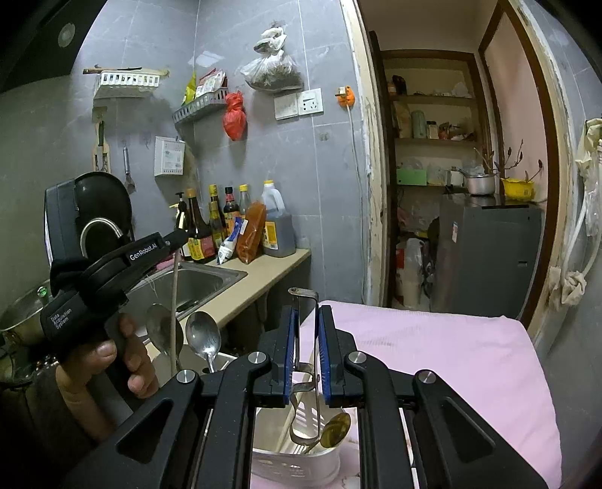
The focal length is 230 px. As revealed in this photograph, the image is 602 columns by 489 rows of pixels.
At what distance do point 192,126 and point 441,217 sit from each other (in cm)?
146.2

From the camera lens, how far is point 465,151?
142.9 centimetres

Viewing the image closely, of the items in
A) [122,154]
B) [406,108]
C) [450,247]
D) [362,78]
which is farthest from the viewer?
[406,108]

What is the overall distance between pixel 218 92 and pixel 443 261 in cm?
145.2

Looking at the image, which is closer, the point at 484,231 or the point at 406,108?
the point at 484,231

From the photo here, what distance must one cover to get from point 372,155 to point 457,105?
161.2 centimetres

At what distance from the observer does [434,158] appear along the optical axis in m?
1.59

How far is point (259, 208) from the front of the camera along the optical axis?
2.397 ft

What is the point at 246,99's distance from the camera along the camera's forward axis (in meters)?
0.71

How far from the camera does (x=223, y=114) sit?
78.2 cm

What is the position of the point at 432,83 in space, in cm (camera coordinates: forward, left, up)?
(132.5, -110.0, 144.6)

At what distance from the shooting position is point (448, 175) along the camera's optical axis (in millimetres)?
1496

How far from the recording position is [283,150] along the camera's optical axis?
734 millimetres

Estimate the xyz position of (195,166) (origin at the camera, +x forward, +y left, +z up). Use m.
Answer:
(0.919, 0.486, 0.401)

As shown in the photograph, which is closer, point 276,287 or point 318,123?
point 318,123

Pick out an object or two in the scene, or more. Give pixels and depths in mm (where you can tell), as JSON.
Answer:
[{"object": "gold-coloured spoon", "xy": [333, 431], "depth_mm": 114}, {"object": "pink cloth", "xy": [433, 357], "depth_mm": 293}, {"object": "white utensil holder", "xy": [301, 466]}]

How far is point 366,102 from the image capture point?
573 mm

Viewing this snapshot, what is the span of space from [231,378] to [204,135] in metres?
1.06
